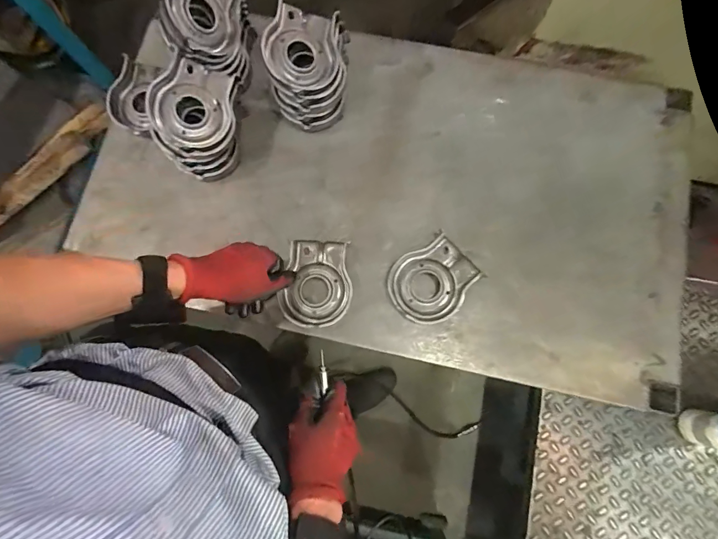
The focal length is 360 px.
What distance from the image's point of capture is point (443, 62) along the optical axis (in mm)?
589

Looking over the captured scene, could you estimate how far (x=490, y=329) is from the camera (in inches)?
20.29

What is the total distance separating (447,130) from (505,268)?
0.23m

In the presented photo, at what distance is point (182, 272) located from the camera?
385 mm

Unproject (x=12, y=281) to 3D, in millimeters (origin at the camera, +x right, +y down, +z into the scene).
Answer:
(-281, 9, 297)

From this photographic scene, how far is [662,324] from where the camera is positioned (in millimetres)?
498

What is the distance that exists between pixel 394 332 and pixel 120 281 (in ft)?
1.09

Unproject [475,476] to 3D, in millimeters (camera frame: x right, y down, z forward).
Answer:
(376, 666, 1177)

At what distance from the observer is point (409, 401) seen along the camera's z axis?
120.6cm

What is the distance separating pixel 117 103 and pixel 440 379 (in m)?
1.10

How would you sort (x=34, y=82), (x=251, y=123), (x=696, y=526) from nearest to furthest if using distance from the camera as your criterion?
1. (x=251, y=123)
2. (x=696, y=526)
3. (x=34, y=82)

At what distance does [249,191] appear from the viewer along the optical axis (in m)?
0.57

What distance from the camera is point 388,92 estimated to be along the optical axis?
58.6cm

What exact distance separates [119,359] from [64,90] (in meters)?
1.51

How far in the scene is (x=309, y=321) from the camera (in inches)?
20.08

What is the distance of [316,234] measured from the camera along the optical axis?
54.0 centimetres

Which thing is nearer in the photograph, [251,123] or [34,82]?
[251,123]

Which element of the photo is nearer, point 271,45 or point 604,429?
point 271,45

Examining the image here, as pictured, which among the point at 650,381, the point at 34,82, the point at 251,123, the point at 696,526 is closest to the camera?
the point at 650,381

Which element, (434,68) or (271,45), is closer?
(271,45)

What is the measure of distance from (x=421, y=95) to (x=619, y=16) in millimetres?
327

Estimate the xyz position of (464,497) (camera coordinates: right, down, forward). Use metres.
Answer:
(0.327, 0.707, 1.135)

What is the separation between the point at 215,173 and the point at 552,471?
3.240 feet
